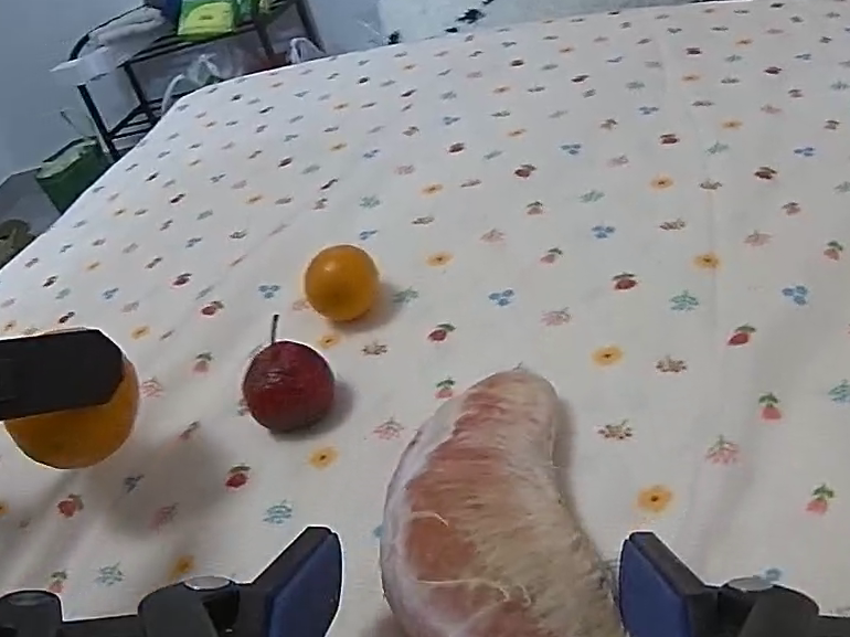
The real-world width of the red fruit seen at <289, 385> is close to 0.025 meters.
Of the peeled pomelo segment seen at <492, 575> and the red fruit seen at <289, 385>, the one in front from the camera's view is the peeled pomelo segment.
